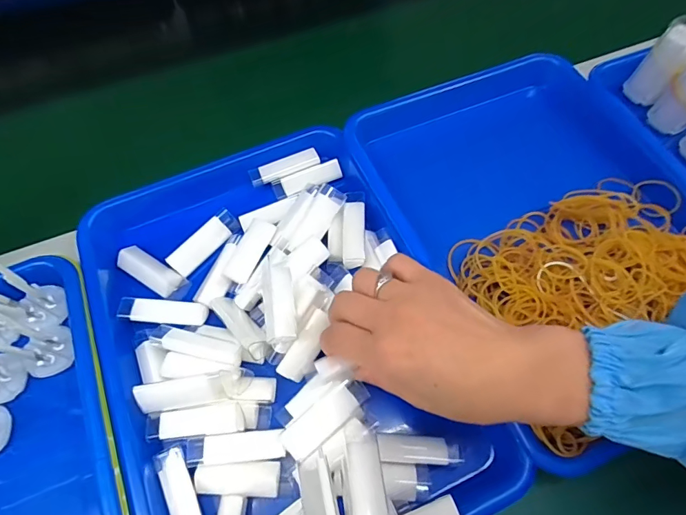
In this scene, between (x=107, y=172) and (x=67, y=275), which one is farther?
(x=107, y=172)

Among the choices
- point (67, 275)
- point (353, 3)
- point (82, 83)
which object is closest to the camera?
point (67, 275)

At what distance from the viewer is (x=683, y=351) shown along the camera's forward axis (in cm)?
21.0

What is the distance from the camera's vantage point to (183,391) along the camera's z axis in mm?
306

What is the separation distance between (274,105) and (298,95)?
0.156ft

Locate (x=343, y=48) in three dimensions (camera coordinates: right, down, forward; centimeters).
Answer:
(0.0, -36.4, 74.8)

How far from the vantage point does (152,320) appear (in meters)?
0.329

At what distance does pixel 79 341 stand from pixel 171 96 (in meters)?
0.504

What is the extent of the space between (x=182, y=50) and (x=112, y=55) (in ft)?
0.330

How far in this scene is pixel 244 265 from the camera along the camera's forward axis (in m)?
0.351

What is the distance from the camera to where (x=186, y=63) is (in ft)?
2.244

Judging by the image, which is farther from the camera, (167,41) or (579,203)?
(167,41)

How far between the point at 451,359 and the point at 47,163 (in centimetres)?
61.4

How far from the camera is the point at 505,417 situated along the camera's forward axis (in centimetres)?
24.0

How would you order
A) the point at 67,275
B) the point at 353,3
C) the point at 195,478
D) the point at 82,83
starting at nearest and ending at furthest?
the point at 195,478
the point at 67,275
the point at 82,83
the point at 353,3

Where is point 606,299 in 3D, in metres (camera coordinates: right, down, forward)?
(0.198, 0.032, 0.321)

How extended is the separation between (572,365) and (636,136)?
28.1 cm

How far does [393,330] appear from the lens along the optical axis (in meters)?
0.245

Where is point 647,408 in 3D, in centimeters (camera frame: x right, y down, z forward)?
(14.8, 7.3, 20.8)

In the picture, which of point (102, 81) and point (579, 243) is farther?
point (102, 81)

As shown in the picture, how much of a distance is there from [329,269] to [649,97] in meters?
0.365

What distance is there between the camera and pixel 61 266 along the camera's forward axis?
33.4cm

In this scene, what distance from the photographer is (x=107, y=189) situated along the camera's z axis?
25.27 inches
